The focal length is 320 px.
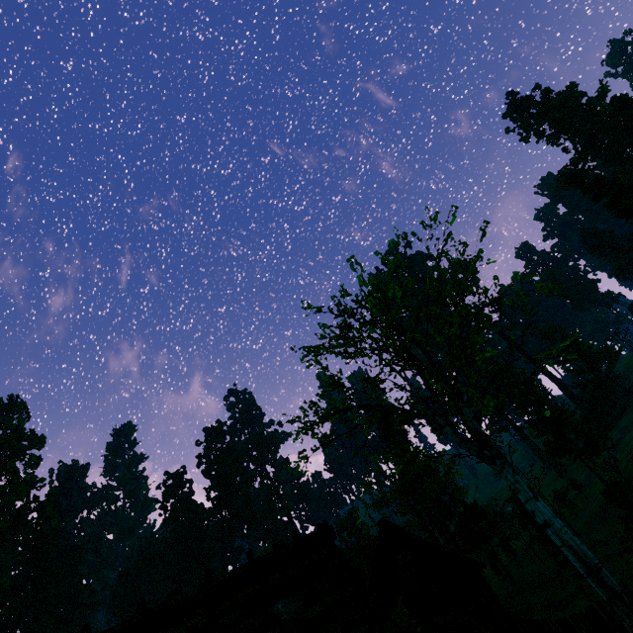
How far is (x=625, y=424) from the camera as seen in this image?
44438mm

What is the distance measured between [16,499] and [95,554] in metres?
41.8

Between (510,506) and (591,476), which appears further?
(510,506)

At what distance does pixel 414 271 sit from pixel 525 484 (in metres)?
71.5

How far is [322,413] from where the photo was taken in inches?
590

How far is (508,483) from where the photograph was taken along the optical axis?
11.2 meters

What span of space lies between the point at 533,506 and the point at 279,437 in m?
74.8

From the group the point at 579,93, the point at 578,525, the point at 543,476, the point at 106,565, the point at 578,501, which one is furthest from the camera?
the point at 106,565

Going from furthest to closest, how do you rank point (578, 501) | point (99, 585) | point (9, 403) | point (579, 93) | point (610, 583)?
point (99, 585) > point (9, 403) > point (579, 93) > point (578, 501) > point (610, 583)

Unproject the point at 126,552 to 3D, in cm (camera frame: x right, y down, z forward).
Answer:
(-4463, 5529, 7419)

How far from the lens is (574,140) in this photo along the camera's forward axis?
54.1 meters

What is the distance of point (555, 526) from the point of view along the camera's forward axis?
32.9ft

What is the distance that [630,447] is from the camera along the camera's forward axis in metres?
38.0

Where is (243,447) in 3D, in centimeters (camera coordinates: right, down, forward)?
(-1681, 3030, 7319)

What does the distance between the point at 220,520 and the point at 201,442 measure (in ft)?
54.7

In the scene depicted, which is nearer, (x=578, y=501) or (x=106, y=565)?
(x=578, y=501)

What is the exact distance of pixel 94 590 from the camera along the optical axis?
51.3m

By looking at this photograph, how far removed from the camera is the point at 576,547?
9.62 m

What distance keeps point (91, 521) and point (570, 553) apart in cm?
10285

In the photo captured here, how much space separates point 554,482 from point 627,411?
17.1m

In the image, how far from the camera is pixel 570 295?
7312cm

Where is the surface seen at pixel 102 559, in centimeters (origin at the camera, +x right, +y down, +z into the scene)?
(-5078, 5759, 7506)
